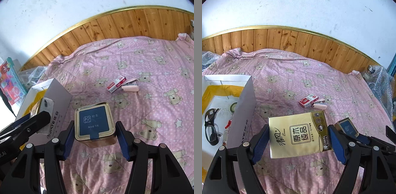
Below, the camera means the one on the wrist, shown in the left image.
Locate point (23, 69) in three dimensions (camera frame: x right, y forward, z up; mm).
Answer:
(-919, 849, 356)

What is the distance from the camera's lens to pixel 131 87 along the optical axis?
10.89 inches

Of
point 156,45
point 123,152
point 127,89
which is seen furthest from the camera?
point 156,45

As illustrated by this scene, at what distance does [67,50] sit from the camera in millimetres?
610

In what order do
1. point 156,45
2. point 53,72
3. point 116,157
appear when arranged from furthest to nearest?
point 53,72 → point 156,45 → point 116,157

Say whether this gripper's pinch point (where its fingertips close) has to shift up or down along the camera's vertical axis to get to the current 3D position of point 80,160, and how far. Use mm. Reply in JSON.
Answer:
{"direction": "down", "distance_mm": 146}

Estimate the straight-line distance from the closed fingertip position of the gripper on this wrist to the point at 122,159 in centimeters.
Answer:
13.9

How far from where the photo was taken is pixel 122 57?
1.348 feet

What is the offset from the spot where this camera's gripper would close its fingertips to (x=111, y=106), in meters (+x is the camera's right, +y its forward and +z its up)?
(0.045, 0.155, 0.009)

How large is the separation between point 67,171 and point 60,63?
715mm

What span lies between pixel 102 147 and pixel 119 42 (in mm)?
518

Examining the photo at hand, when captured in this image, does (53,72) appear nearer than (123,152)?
No

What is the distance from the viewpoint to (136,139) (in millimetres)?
76

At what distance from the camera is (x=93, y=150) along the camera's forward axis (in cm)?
22.5

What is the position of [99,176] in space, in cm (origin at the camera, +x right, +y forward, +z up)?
(0.8, 17.0, -20.3)

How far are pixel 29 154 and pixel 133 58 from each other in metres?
0.46

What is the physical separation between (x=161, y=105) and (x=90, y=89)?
0.26 metres

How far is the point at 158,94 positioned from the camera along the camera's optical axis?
0.24m

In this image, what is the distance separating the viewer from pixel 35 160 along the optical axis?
51 mm

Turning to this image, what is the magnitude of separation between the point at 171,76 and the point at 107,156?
1.091ft

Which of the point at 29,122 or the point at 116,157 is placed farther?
the point at 116,157

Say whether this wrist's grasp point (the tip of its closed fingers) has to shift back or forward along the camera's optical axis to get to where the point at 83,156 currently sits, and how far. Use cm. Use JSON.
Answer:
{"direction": "forward", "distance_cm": 9.6}

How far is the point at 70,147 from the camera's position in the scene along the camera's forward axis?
0.08 meters

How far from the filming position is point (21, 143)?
6.4cm

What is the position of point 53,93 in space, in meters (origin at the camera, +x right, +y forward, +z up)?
(-0.158, 0.304, 0.014)

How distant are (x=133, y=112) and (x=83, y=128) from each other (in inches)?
7.31

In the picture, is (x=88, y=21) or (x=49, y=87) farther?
(x=88, y=21)
